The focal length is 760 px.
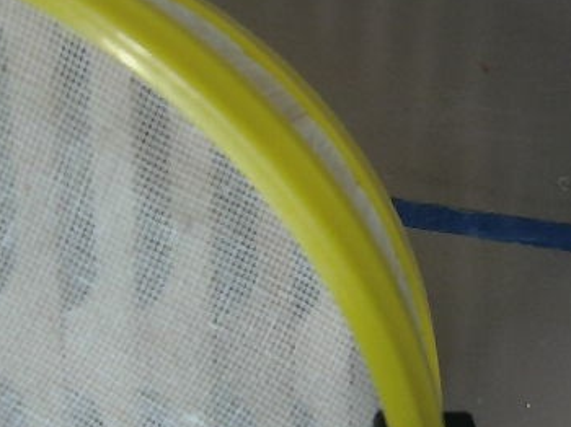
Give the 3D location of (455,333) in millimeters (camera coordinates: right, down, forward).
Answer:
(63, 44, 278)

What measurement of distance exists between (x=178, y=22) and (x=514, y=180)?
171mm

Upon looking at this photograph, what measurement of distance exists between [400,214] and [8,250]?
0.142 m

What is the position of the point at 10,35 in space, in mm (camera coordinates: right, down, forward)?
(-54, -35, 155)

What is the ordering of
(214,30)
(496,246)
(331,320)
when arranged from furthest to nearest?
(496,246), (331,320), (214,30)

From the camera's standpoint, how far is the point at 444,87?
25.9 centimetres

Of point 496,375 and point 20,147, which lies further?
point 496,375

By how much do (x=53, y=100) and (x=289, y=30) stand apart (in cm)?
12.1

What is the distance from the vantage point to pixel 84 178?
0.165m

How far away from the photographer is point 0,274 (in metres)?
0.172

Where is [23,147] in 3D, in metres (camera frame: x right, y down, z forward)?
(-0.054, -0.014, 0.164)

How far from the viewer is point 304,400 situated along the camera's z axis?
0.544ft

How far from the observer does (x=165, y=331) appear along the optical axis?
0.171 m

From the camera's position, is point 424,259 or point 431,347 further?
point 424,259

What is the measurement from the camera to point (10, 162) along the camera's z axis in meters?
0.165

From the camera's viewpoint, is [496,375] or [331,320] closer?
[331,320]

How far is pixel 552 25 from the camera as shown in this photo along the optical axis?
24.9cm

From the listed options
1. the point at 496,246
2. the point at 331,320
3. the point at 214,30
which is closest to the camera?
the point at 214,30

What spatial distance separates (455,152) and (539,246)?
0.046m

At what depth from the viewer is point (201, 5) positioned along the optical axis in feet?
0.500

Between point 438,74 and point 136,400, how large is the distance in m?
0.149

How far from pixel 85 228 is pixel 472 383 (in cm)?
17.0

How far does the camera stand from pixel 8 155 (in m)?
0.165
